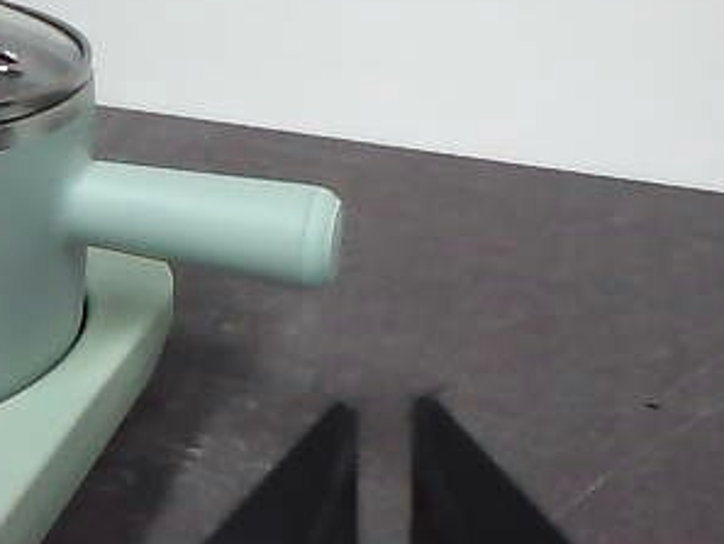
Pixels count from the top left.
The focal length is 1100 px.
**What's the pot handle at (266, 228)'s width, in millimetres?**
27 mm

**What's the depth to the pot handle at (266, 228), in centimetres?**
32.0 cm

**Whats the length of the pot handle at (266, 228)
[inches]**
3.3 in

